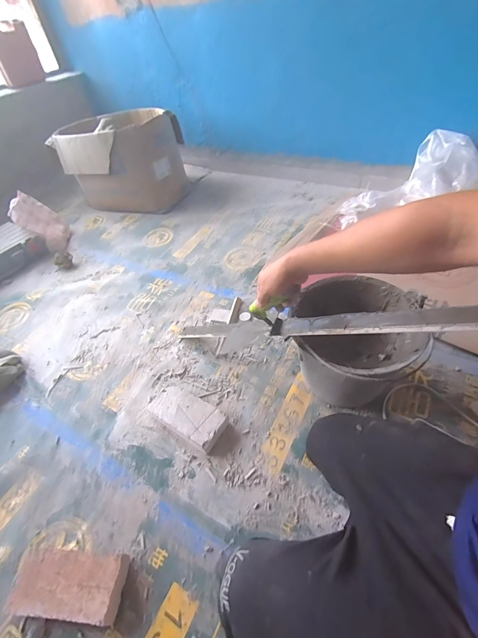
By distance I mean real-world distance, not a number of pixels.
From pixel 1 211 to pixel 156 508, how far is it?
75.74 inches

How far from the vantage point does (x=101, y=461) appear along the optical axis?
800 millimetres

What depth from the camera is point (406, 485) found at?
48.6cm

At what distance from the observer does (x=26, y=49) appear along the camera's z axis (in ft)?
5.241

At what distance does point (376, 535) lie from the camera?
45.3 cm

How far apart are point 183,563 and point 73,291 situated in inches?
42.66

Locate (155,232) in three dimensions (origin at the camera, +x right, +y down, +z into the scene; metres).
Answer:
(-0.418, -0.433, 1.524)

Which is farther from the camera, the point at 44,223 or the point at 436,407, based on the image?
the point at 44,223

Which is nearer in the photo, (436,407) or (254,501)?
(254,501)

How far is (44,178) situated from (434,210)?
2.153 meters

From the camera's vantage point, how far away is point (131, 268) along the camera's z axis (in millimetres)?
1360

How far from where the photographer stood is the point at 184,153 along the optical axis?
1925 mm

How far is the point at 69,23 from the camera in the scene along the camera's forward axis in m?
1.666

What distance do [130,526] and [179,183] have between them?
5.092 ft

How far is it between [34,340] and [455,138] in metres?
1.817

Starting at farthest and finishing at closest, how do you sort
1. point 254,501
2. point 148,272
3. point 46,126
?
1. point 46,126
2. point 148,272
3. point 254,501

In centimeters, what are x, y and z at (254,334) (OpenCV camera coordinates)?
(3.5, 3.5, 68.9)

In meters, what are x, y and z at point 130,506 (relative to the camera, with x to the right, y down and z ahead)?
(-0.260, 0.448, 0.725)

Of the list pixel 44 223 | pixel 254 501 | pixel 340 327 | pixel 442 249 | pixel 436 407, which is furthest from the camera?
pixel 44 223

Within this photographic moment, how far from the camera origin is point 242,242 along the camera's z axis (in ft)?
4.611

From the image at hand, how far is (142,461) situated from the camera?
0.787 m

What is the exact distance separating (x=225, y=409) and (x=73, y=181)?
5.890ft

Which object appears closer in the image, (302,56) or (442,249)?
(442,249)
